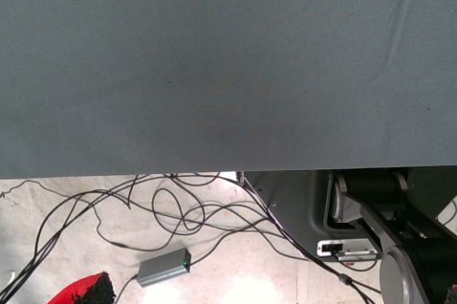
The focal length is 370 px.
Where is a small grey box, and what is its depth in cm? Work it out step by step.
Position in the image: (165, 267)
Endpoints: (136, 276), (190, 258)
Size in pixels = √((190 - 136)² + (276 - 258)²) = 57 px
True size ≈ 22.4 cm
Distance = focal length · true size / size in pixels = 370 · 22.4 / 57 = 145.4 cm
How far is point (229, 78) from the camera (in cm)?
21.3
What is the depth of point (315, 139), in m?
0.238
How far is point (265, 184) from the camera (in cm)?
94.2
